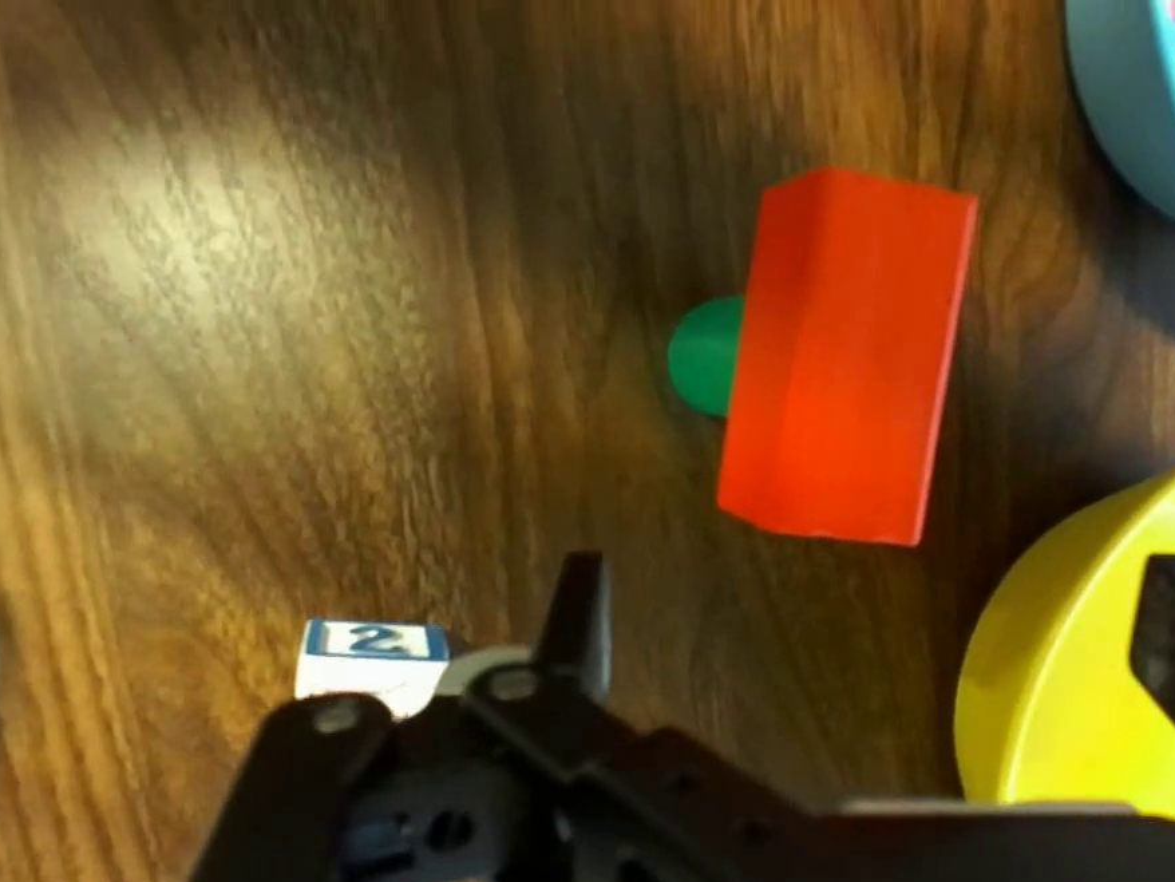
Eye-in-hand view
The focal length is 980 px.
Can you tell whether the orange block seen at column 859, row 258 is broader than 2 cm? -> yep
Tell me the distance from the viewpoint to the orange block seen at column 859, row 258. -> 16.0 cm
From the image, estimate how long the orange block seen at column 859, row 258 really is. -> 5.9 cm
